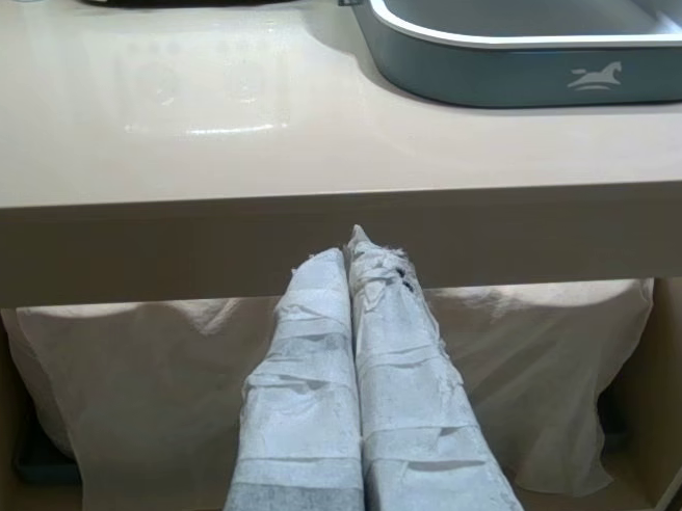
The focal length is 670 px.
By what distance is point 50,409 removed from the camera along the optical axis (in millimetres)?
749

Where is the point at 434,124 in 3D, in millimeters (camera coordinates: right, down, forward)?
(74, -106, 556)

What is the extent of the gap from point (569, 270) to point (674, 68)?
19.8 cm

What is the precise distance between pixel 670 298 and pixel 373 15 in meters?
0.459

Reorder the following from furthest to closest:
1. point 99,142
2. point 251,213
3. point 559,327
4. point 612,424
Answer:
point 612,424 > point 559,327 > point 99,142 > point 251,213

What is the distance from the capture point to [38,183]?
469 millimetres

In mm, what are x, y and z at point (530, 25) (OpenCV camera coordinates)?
(198, -242, 738)

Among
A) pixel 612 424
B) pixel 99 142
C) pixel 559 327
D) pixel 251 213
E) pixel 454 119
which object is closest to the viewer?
pixel 251 213

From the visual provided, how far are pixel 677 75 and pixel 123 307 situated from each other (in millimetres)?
545

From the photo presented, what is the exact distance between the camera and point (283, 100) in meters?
0.585

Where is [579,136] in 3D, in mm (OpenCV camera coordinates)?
(187, -93, 547)

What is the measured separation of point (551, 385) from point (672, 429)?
0.500ft

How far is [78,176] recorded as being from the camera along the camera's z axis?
0.478 meters

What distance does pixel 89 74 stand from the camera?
62.2cm

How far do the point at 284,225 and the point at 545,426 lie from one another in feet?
1.537

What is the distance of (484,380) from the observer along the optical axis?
76.8cm

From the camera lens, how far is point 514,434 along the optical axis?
31.67 inches

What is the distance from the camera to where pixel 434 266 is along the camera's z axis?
0.525m

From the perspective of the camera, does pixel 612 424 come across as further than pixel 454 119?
Yes

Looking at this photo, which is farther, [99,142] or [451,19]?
[451,19]

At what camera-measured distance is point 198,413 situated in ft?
2.459

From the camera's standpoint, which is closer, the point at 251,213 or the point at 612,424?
the point at 251,213

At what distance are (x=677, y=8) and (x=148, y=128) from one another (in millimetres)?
553
